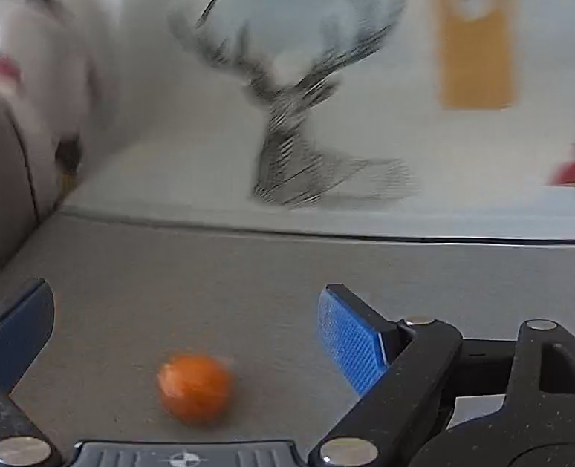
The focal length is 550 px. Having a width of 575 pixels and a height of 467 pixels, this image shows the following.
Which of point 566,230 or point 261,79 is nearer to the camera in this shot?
point 566,230

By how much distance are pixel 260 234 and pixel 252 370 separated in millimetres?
113

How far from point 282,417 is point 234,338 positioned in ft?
0.21

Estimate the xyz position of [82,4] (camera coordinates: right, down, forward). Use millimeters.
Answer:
(-182, -206, 448)

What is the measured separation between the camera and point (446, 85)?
42.9 cm

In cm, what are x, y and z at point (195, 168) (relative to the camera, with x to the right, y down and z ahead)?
(-7.6, -5.4, 46.0)

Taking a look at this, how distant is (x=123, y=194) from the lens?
0.45 meters

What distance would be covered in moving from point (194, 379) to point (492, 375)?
8.68 inches

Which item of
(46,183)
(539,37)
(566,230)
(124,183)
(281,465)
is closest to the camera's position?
(281,465)

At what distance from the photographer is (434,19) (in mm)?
410

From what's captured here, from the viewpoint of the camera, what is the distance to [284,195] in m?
0.43

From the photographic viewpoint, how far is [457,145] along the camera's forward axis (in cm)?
42.5

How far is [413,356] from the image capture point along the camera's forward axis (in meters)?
0.09

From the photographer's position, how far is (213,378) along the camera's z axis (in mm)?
291

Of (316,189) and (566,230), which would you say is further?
(316,189)

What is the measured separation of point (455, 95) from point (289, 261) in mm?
193

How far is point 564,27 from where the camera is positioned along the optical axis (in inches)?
15.09

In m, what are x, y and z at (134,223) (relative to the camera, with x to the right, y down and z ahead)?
(-0.120, -0.007, 0.428)

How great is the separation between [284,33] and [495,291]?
0.27 m

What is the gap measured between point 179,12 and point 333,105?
0.16 meters

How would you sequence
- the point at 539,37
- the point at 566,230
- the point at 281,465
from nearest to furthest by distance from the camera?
the point at 281,465
the point at 566,230
the point at 539,37

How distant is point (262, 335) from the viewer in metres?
0.34

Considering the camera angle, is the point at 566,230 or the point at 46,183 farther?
the point at 46,183
